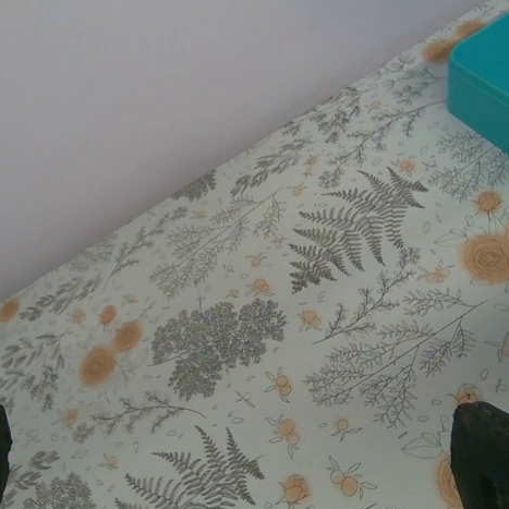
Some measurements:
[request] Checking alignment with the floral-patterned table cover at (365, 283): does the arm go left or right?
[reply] Right.
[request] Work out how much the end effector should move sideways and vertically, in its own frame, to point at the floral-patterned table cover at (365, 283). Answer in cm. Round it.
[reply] Right 12 centimetres and down 12 centimetres.
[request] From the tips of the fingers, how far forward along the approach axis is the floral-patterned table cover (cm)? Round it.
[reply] Approx. 29 centimetres.
